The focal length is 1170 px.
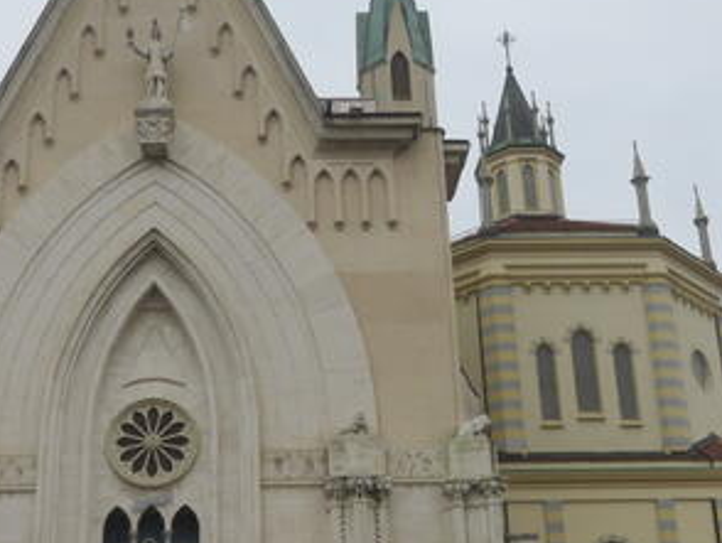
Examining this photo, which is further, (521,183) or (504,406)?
(521,183)

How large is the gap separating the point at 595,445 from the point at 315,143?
15.6 meters

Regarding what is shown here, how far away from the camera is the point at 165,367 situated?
26.5m

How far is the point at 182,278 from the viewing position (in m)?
27.1

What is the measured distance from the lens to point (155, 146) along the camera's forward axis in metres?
27.2

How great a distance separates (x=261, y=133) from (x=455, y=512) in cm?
1011

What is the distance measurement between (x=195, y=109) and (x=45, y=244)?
492 centimetres

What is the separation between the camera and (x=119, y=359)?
2650cm

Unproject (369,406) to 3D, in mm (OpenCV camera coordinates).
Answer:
(182, 2964, 25536)

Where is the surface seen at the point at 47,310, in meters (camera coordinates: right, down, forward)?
(-7.12, 0.89, 26.19)

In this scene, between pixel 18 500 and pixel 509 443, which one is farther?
pixel 509 443

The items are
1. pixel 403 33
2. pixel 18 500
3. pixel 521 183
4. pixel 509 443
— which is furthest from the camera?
pixel 521 183

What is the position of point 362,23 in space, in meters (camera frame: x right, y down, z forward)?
(0.01, -6.42, 30.74)

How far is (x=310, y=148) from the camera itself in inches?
1102

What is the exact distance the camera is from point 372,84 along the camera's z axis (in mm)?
29461

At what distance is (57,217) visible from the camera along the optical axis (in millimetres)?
27003

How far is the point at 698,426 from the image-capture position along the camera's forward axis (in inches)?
1532

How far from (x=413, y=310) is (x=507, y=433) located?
12.5 meters

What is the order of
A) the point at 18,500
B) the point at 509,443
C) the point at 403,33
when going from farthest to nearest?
the point at 509,443, the point at 403,33, the point at 18,500

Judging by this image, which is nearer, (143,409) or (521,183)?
(143,409)

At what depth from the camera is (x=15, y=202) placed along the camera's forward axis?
27.2m

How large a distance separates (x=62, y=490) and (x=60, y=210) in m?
6.59

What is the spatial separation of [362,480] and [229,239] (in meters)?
6.60
